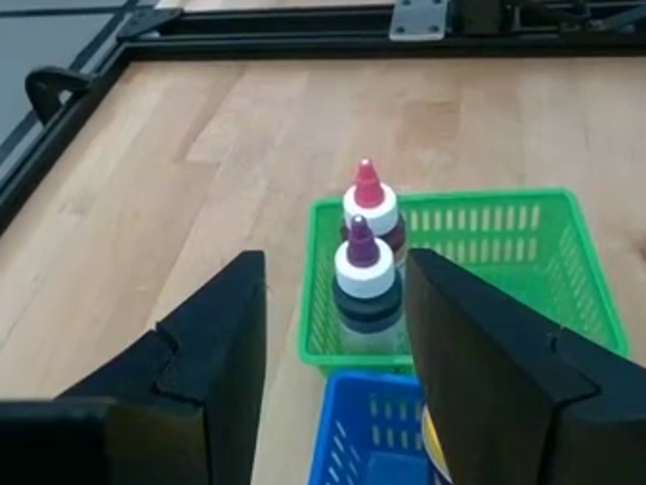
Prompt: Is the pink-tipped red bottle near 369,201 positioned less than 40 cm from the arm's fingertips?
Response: yes

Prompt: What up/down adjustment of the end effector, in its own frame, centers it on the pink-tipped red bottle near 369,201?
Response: 6.4 cm down

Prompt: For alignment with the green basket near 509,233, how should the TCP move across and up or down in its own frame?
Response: 12.8 cm right and 11.0 cm down

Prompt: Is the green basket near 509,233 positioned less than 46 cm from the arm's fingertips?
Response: yes

